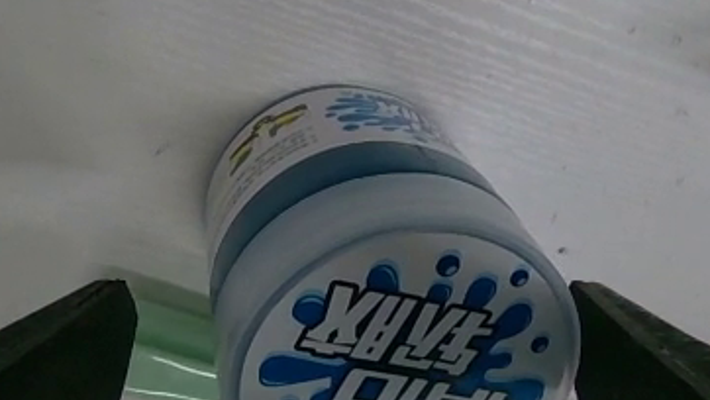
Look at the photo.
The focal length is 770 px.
### Compute the distance between the fingertips and the roll seen at (381, 322). In inches, please. Reply in plain English.
Distance from the fingertips to the roll seen at (381, 322): 1.0 inches.

### Is the green marker seen at (159, 367) right of the gripper or left of it? Answer in a sentence.
The green marker seen at (159, 367) lies to the gripper's left.

### How far away from the viewer does the green marker seen at (159, 367) sit, in inches? Answer in a sentence.
The green marker seen at (159, 367) lies at roughly 7.7 inches from the camera.

